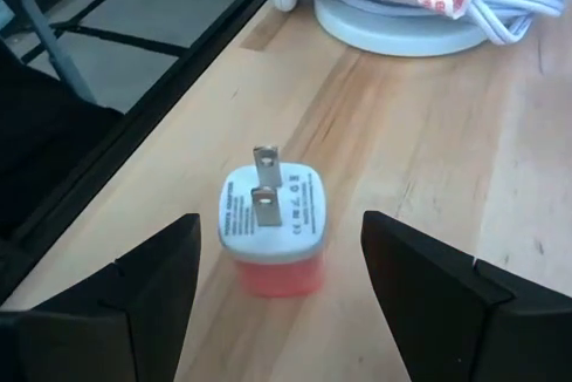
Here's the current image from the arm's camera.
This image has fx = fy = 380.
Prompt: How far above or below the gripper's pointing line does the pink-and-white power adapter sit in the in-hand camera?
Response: Up 0.5 inches

